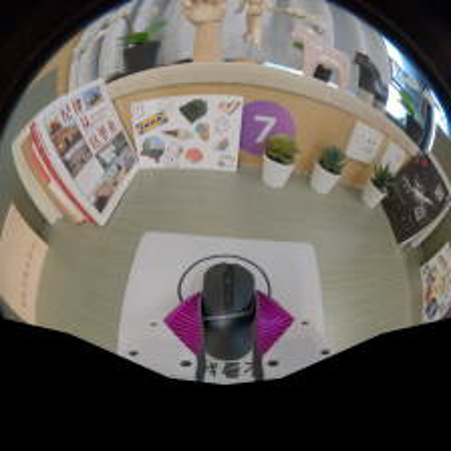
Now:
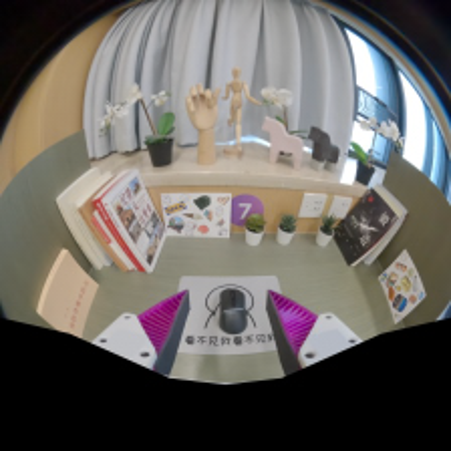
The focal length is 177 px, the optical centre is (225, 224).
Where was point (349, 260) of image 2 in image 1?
[399, 237]
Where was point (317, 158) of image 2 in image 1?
[365, 87]
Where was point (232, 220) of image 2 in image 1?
[242, 143]
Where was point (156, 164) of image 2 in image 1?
[131, 70]
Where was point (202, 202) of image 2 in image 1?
[193, 110]
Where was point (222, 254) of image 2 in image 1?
[221, 197]
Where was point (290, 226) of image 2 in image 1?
[335, 165]
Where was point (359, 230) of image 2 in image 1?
[413, 198]
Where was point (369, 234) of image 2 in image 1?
[424, 207]
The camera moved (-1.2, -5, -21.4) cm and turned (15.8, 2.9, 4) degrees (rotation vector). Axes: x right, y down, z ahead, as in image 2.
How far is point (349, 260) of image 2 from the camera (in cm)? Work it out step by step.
Match in image 1: (399, 237)
Lens distortion: too large to triangulate
Depth ≈ 46.8 cm
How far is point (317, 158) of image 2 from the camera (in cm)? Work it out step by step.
Match in image 1: (365, 87)
Lens distortion: too large to triangulate
Depth ≈ 49.3 cm
